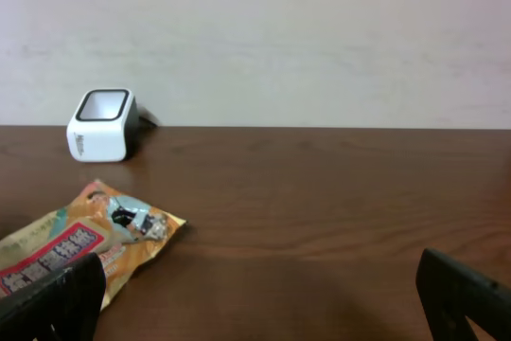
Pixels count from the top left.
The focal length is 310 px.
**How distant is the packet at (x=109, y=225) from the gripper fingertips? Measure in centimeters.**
25.2 centimeters

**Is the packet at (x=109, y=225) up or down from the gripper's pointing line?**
down

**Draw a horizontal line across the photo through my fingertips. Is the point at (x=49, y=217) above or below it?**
above

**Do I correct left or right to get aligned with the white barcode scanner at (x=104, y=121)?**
left

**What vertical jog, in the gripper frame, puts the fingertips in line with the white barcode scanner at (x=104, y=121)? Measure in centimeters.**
down 5.4 centimeters

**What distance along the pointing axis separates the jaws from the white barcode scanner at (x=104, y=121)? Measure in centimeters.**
37.4 centimeters

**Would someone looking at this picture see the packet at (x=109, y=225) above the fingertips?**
yes

